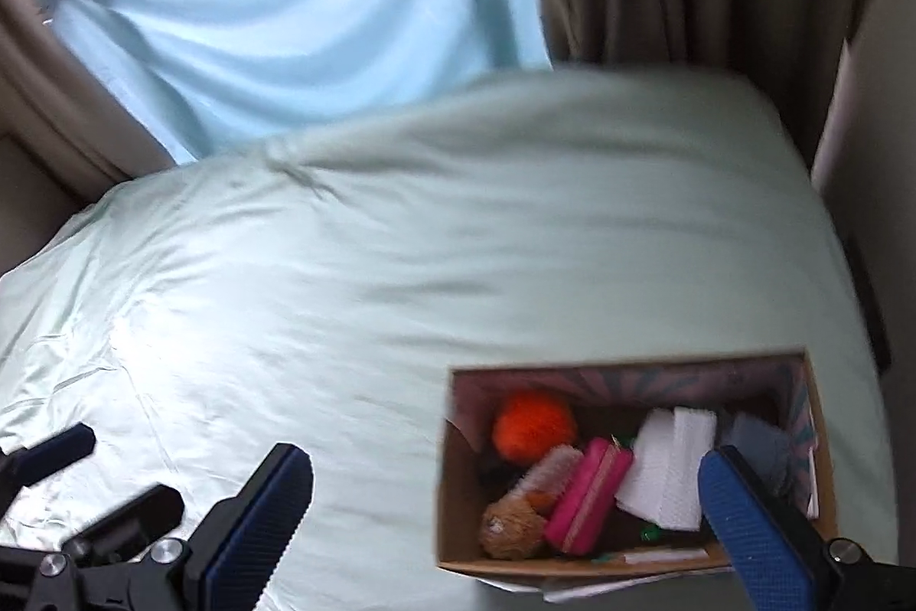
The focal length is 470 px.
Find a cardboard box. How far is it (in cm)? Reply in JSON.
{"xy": [774, 387], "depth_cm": 38.2}
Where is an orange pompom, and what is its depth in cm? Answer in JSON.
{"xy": [536, 422], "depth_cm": 38.6}
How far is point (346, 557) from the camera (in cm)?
43.1
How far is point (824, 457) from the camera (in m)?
0.29
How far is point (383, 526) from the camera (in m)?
0.44
